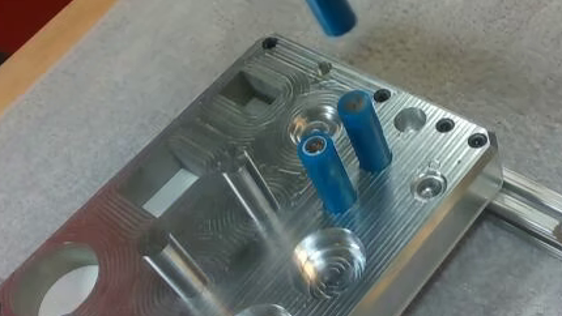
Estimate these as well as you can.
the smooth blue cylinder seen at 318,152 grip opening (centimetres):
2
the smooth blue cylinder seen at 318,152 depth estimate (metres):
0.38
